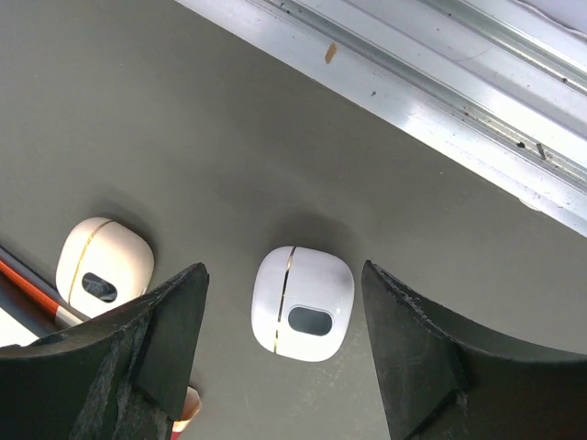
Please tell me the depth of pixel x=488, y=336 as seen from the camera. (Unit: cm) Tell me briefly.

About 7.8 cm.

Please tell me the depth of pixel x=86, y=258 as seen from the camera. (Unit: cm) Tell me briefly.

About 17.2 cm.

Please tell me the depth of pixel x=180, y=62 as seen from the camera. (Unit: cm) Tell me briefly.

About 15.9 cm.

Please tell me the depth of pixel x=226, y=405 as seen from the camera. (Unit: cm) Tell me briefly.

About 21.1 cm.

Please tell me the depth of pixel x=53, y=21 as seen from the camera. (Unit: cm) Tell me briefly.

About 16.5 cm.

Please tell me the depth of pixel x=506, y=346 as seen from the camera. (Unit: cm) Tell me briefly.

About 7.0 cm.

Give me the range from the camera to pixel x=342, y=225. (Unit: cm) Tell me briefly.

It's about 16.6 cm away.

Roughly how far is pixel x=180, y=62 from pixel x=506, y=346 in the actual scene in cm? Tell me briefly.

Looks like 16.0 cm.

